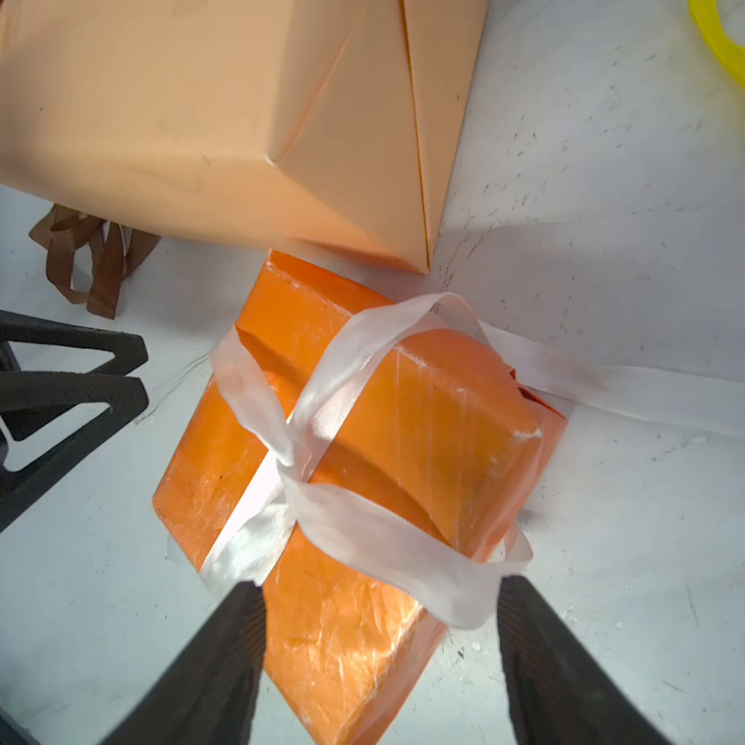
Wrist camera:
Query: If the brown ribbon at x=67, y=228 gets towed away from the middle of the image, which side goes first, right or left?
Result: left
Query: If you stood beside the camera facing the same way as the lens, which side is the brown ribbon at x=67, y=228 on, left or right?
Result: left
